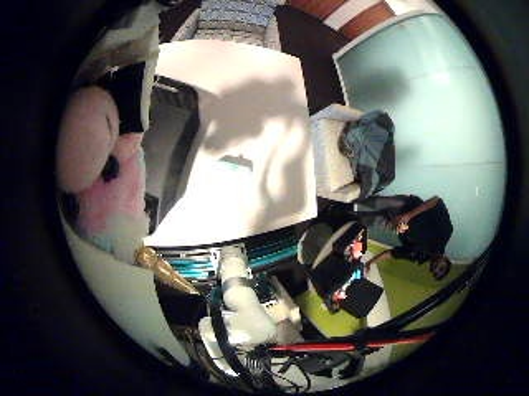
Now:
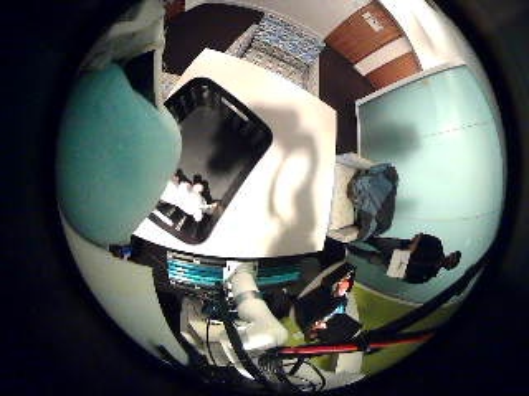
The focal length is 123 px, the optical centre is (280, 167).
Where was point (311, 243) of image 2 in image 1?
[300, 211]
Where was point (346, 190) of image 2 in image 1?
[338, 146]
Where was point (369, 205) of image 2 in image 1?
[367, 157]
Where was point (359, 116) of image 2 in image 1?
[339, 68]
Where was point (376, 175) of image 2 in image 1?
[368, 125]
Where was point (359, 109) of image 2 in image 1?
[338, 62]
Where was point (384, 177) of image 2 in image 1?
[378, 125]
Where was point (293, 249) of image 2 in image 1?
[279, 222]
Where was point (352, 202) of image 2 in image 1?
[348, 157]
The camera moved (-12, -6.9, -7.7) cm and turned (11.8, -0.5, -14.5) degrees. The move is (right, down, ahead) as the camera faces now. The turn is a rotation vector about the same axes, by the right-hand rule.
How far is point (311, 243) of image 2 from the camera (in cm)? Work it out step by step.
Same point in image 1: (300, 211)
Lens distortion: too large to triangulate
Depth ~ 51.0 cm
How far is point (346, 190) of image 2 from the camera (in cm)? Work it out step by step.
Same point in image 1: (338, 146)
Lens distortion: too large to triangulate
Depth ~ 112.9 cm
